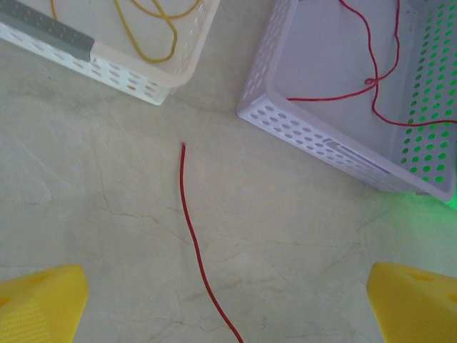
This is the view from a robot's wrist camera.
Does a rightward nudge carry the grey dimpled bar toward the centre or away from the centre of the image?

toward the centre

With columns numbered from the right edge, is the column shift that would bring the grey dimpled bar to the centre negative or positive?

negative

